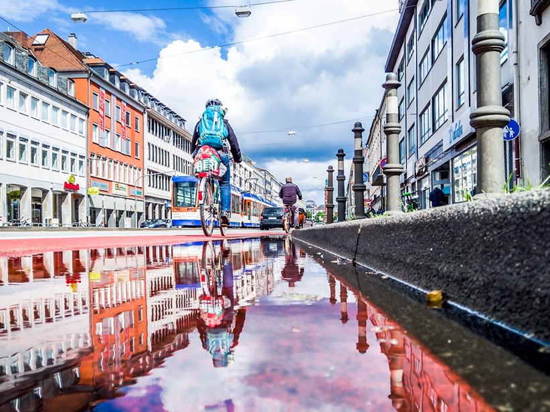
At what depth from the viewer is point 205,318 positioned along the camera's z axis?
2.09 meters

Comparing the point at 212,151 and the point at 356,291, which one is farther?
the point at 212,151

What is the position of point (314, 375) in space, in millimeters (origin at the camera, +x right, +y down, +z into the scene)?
(98, 423, 1292)

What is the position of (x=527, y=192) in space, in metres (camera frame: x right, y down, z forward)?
(0.82, -0.04, 1.68)

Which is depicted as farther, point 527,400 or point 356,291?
point 356,291

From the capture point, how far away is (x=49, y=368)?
1364mm

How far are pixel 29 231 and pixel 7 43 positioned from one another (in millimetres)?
22201

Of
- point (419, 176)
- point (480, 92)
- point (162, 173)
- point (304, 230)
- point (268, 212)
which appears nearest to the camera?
point (480, 92)

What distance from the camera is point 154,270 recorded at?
13.8 ft

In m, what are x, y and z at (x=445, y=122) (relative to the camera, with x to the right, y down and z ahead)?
(7.64, -3.72, 23.25)

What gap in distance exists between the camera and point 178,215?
100ft

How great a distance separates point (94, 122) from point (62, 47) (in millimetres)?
7678

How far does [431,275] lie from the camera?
2.74m

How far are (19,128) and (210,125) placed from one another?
32.2 metres

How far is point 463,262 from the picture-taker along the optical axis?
226 centimetres

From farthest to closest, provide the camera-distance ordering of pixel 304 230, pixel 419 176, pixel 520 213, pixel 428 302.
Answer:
pixel 419 176 > pixel 304 230 > pixel 428 302 > pixel 520 213

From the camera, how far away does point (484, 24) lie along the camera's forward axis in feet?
13.5

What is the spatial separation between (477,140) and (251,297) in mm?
2226

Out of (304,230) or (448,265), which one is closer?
(448,265)

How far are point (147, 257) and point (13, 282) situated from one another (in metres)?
2.54

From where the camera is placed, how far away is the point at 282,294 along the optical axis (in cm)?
291

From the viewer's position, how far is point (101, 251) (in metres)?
7.10

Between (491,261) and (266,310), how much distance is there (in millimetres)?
975
